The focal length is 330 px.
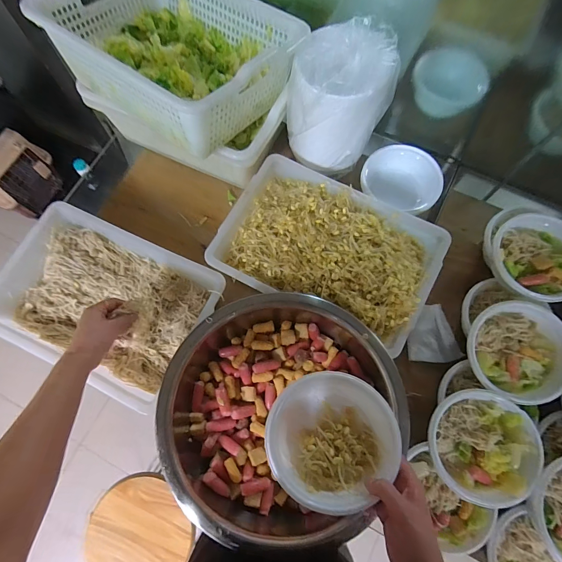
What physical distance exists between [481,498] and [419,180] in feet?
1.985

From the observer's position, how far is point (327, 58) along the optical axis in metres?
0.590

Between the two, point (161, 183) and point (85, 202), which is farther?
point (85, 202)

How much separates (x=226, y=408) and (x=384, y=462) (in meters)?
0.265

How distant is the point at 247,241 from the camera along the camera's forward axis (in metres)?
0.653

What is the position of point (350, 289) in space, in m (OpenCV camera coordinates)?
(0.128, 0.020, 0.612)

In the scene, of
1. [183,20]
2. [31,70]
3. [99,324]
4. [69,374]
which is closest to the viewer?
[69,374]

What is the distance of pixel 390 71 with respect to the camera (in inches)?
23.32

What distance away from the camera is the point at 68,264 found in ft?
2.143

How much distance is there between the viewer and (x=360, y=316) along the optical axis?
0.582 m

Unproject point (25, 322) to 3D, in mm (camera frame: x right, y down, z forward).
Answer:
(-501, 85, 615)

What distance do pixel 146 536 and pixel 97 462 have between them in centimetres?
59.3

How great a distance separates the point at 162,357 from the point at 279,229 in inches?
13.28

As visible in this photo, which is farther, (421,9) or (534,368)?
(421,9)

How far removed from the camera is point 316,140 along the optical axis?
26.50 inches

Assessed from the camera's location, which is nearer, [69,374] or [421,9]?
[69,374]

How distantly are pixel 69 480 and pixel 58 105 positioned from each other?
161.1 centimetres

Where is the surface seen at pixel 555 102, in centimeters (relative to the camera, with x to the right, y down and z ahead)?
(57.9, -37.2, 75.1)

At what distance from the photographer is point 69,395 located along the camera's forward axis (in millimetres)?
387

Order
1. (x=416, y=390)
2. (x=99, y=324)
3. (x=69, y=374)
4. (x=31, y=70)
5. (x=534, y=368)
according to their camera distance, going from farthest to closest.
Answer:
(x=31, y=70), (x=416, y=390), (x=534, y=368), (x=99, y=324), (x=69, y=374)

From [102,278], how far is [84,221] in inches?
5.27

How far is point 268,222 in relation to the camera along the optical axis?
66.8cm

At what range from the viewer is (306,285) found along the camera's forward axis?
1.988ft
